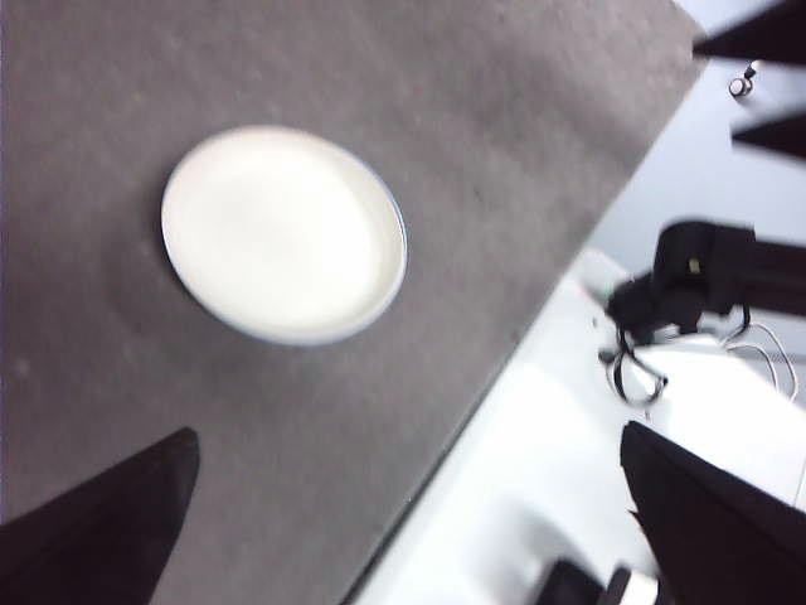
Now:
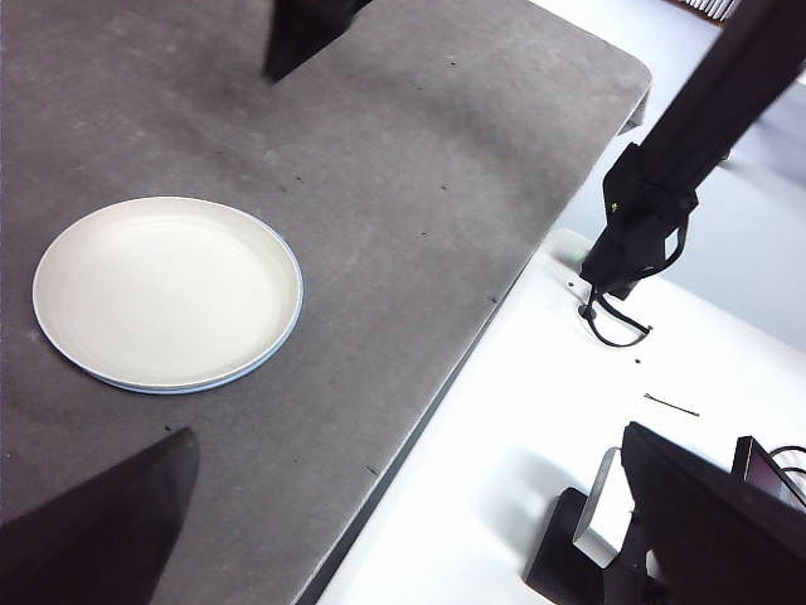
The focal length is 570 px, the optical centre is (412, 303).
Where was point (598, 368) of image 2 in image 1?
[609, 423]
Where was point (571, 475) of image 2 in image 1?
[571, 540]
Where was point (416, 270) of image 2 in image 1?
[439, 297]
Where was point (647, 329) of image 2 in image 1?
[664, 380]
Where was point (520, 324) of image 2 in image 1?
[539, 369]
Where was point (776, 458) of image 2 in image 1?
hidden
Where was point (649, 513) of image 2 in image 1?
on the gripper
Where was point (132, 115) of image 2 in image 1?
[131, 68]
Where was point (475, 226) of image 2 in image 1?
[505, 243]
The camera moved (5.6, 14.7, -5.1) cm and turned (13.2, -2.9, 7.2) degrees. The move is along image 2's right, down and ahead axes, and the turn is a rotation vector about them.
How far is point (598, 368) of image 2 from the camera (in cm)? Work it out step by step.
Same point in image 1: (609, 423)
Lens distortion: small
With the camera's turn undone = (609, 423) rotated by (-13.2, 2.9, -7.2) degrees = (682, 542)
Disparity in y = 542 - 368 = 174 px
Pixels from centre = 542 - 303 = 239 px
Depth = (focal length · move down - pixels from centre · move ahead) / disparity = (570 · 14.7 - 239 · (-5.1)) / 174 = (8379 - (-1218.9)) / 174 = 9597.9 / 174 = 55.2 cm
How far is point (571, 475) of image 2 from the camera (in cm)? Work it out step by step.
Same point in image 1: (571, 540)
Lens distortion: small
With the camera's turn undone = (571, 540) rotated by (-13.2, 2.9, -7.2) degrees = (669, 691)
Disparity in y = 691 - 475 = 216 px
Pixels from centre = 691 - 303 = 388 px
Depth = (focal length · move down - pixels from centre · move ahead) / disparity = (570 · 14.7 - 388 · (-5.1)) / 216 = (8379 - (-1978.8)) / 216 = 10357.8 / 216 = 48.0 cm
